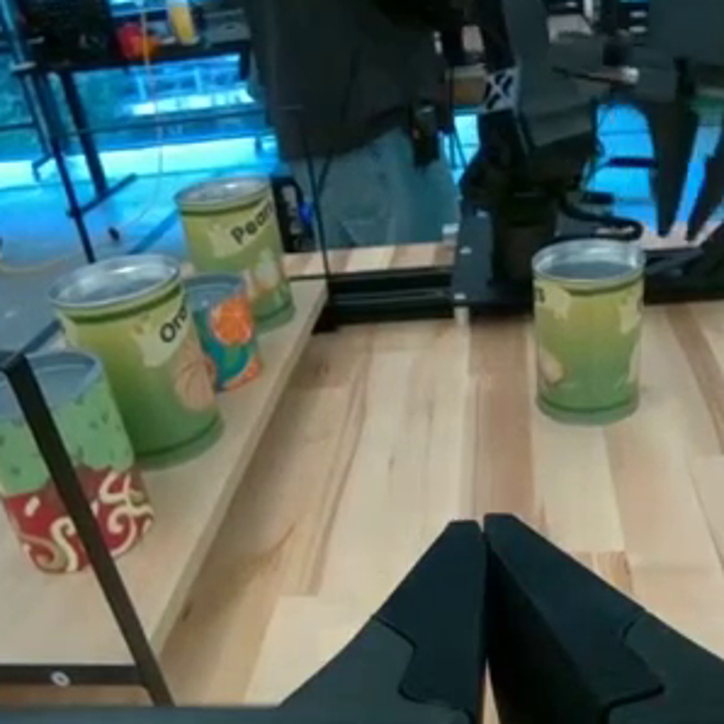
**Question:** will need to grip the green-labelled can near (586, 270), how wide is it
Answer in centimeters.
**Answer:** Close to 6.3 cm.

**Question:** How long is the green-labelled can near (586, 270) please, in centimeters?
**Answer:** Approximately 11.4 cm.

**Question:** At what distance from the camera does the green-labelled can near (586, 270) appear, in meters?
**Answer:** 0.471 m.

